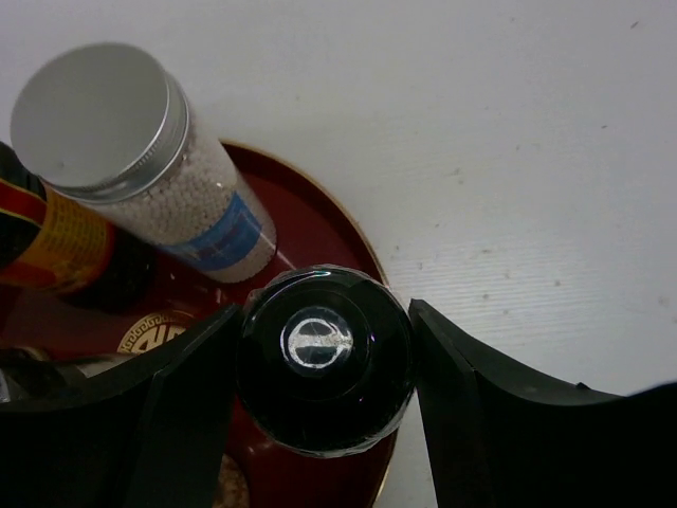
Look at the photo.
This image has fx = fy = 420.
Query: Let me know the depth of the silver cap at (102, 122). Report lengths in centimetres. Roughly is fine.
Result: 14 centimetres
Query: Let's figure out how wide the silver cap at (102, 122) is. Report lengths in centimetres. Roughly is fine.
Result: 5 centimetres
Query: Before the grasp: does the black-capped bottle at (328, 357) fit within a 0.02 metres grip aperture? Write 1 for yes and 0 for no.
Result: 0
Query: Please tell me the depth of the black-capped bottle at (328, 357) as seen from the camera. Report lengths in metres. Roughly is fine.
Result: 0.12 metres
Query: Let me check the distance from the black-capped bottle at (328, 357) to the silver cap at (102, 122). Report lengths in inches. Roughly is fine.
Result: 4 inches
